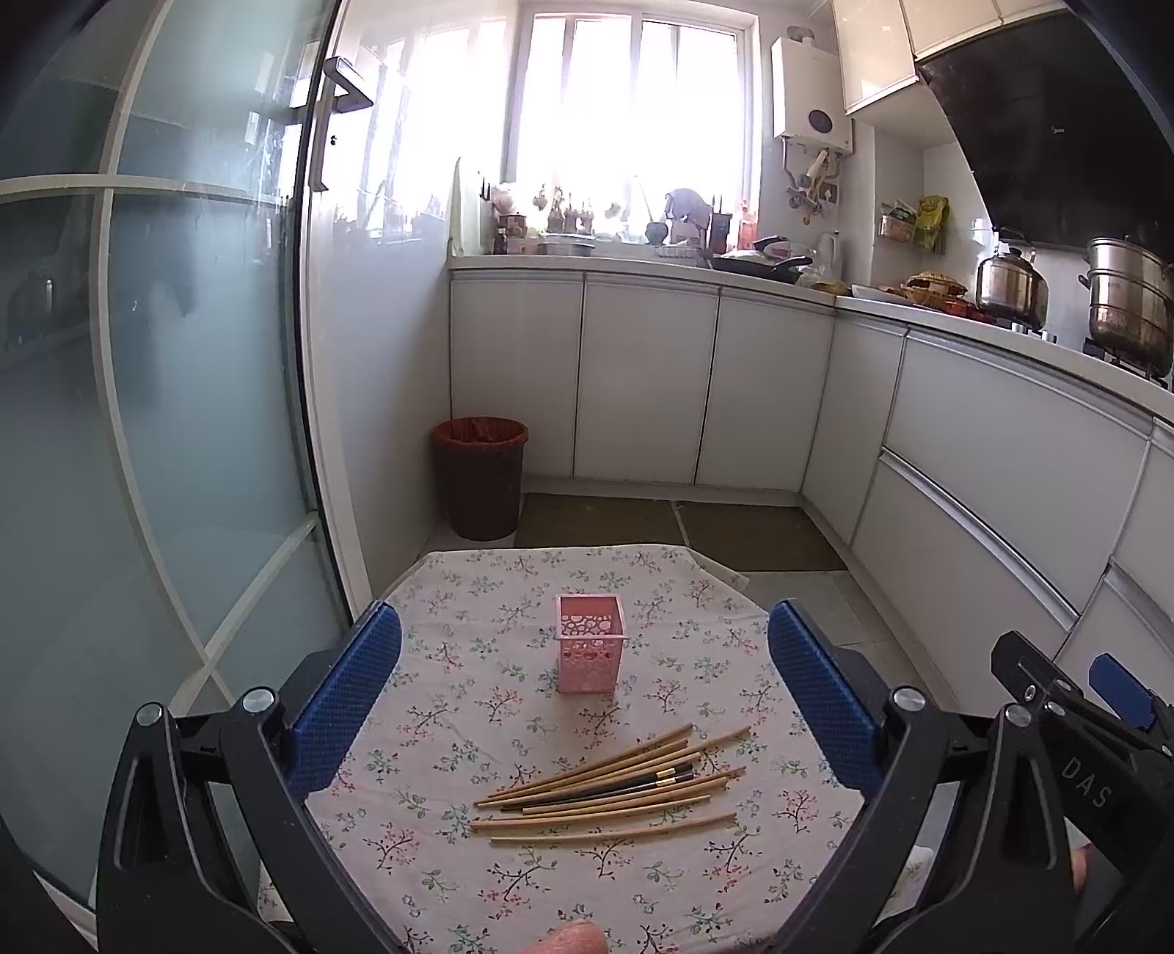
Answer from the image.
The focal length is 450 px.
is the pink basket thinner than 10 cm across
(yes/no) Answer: yes
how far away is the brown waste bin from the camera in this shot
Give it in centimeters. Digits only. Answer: 113.7
